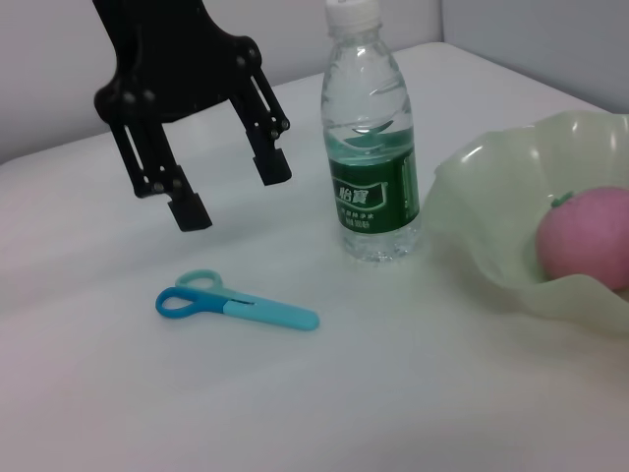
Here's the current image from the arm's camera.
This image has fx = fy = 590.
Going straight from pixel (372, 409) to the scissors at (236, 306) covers 13 centimeters.
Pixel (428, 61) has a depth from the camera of 76 centimeters.
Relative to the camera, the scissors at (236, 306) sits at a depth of 40 centimeters.
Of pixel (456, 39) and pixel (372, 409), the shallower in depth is pixel (372, 409).
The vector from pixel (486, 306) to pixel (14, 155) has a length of 61 centimeters.
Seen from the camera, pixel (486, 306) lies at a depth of 37 centimeters.
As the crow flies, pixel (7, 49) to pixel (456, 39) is 55 centimeters.
